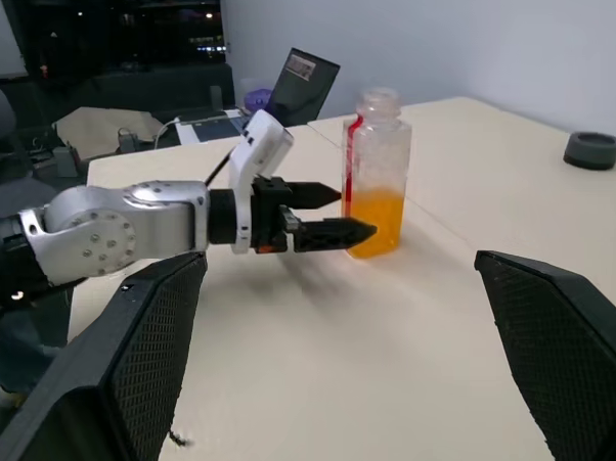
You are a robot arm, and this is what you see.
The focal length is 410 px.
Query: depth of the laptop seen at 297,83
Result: 1166 millimeters
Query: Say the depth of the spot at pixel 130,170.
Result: 621 millimeters
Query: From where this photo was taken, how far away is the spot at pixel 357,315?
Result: 341 millimeters
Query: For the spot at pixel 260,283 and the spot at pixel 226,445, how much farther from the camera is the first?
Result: 125 millimeters
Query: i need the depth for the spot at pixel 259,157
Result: 314 millimeters
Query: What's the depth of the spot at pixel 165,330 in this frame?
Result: 74 millimeters
